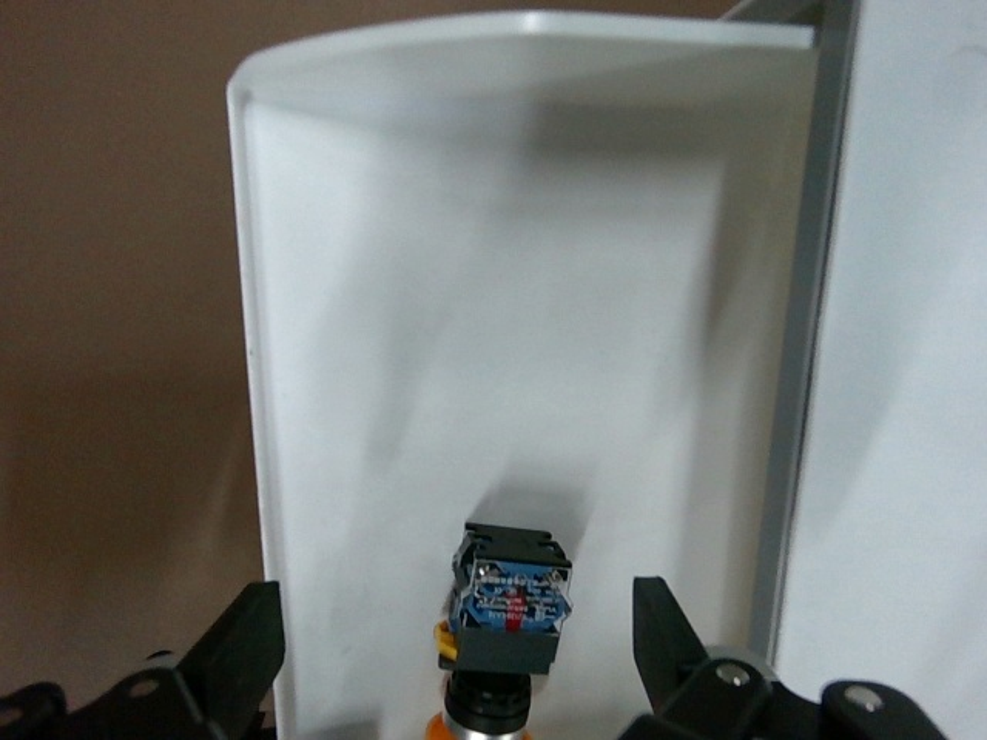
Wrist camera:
### Locate a button with one point.
(509, 602)

